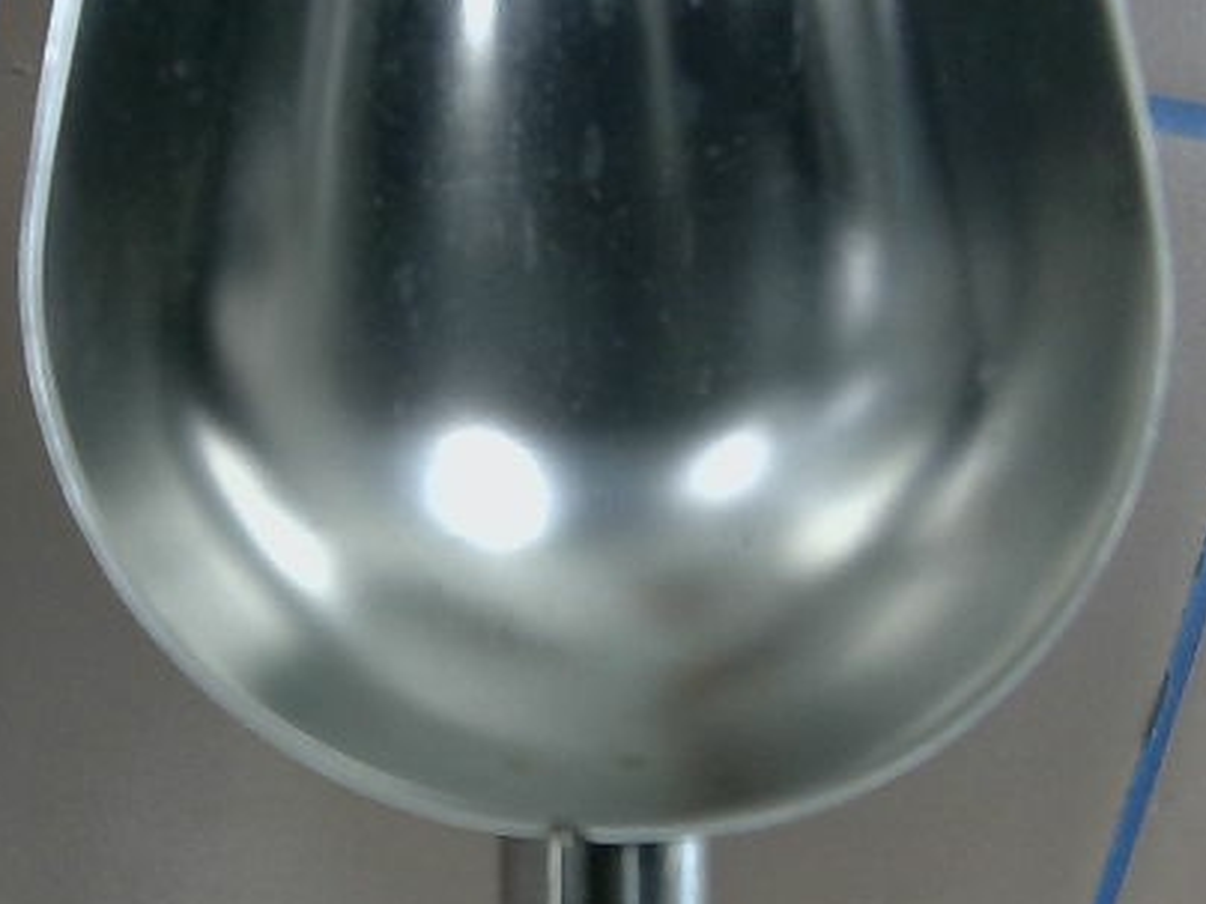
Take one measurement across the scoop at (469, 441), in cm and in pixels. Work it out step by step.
Actual size ≈ 8.7 cm
Endpoints: (49, 441), (1147, 441)
Size in the image = 1147 - 49 = 1098 px
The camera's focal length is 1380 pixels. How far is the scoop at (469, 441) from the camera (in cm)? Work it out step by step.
Depth = focal length · actual size / size in the image = 1380 · 8.7 / 1098 = 10.9 cm
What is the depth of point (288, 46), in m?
0.12
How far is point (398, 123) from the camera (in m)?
0.12
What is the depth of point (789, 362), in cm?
11.6
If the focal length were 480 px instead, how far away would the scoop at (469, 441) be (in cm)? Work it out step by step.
Depth = focal length · actual size / size in the image = 480 · 8.7 / 1098 = 3.8 cm
